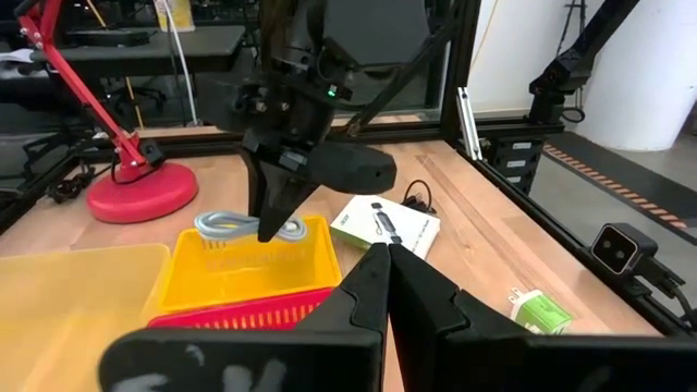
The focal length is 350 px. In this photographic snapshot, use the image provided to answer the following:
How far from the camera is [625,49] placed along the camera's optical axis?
2.56m

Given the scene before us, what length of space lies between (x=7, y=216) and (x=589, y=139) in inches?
140.55

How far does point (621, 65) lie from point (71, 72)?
3.30m

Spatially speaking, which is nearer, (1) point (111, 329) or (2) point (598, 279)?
(1) point (111, 329)

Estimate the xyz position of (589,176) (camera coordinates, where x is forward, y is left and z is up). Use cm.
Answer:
(244.2, -166.2, 16.0)

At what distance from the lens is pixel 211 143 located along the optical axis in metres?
0.69

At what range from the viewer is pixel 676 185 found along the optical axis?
2337mm

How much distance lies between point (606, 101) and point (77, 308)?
3.42 meters

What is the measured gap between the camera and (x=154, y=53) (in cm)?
88.8

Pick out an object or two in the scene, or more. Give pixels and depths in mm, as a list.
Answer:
- coil (242, 227): 298 mm

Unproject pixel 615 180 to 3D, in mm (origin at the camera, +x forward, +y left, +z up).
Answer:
(2391, -1809, 135)

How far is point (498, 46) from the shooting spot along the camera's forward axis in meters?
3.04

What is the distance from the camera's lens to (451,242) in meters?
0.45

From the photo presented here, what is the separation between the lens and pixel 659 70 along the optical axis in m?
2.43

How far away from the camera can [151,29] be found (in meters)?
1.06

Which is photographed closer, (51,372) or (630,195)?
(51,372)

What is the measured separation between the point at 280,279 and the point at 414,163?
370 mm

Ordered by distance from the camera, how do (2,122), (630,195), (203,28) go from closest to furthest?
(203,28) → (630,195) → (2,122)
